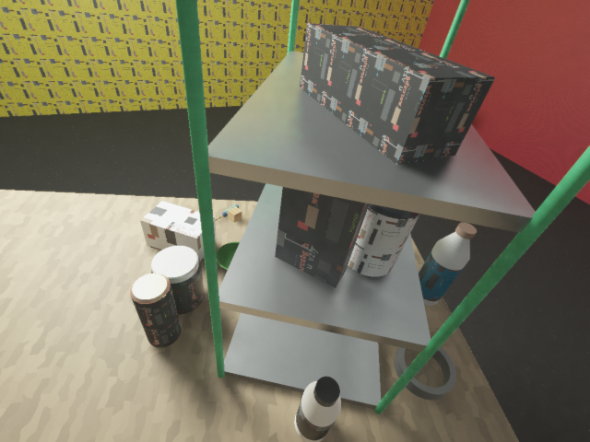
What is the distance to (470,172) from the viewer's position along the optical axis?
0.842ft

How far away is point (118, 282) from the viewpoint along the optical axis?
58.3 centimetres

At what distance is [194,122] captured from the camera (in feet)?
0.671

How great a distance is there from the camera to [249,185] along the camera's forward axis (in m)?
2.140

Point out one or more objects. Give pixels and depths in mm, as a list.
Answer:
- bottle [445, 263]: 553 mm
- box [392, 91]: 239 mm

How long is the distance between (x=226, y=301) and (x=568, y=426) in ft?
5.161

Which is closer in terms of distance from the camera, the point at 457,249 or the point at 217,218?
the point at 457,249

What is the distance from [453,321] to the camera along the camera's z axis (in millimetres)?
296

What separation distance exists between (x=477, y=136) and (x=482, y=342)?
1.442 metres

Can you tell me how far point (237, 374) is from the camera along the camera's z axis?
0.469 m

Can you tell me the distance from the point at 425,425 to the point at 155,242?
590 millimetres

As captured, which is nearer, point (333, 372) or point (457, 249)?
point (333, 372)

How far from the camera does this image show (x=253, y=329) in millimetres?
528

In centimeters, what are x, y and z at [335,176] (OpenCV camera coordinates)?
(3.0, -3.3, 22.6)

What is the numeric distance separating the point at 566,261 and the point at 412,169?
235.1 cm

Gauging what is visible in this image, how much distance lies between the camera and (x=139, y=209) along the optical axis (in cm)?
74.6

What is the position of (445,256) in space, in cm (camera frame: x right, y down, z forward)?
(27.3, 6.4, 54.8)
